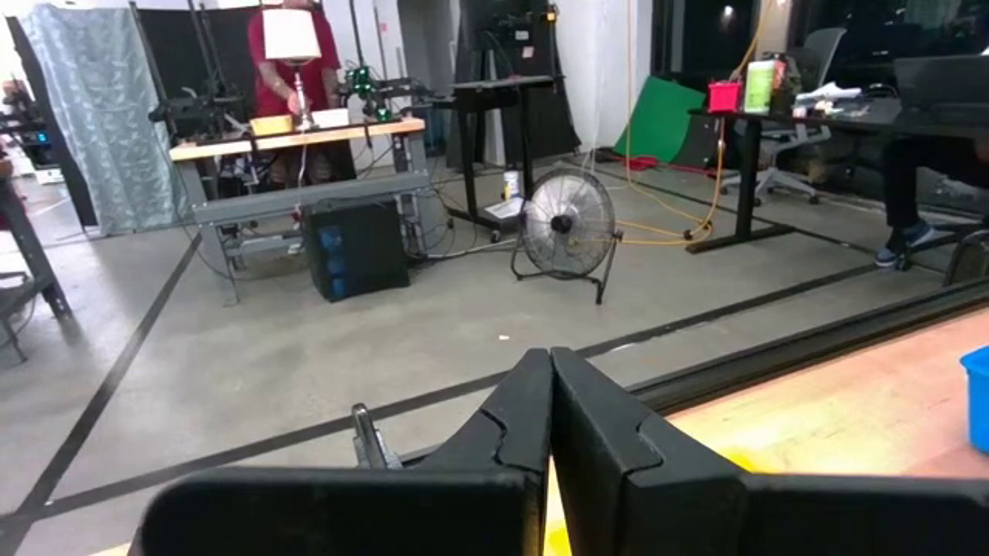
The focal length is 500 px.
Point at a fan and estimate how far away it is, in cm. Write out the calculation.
Location: (567, 233)
Endpoints: (554, 277), (586, 174)
Span in the image = sqrt((586 - 554)^2 + (277 - 174)^2) = 108 px
Actual span ≈ 50.9 cm
Distance from the camera = focal length * actual span / span in the image = 500 * 50.9 / 108 = 235.6 cm
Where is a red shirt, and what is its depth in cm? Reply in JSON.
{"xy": [272, 107], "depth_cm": 261.6}
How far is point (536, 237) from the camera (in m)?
2.413
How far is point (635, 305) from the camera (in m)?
2.235
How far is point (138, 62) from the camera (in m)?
3.426
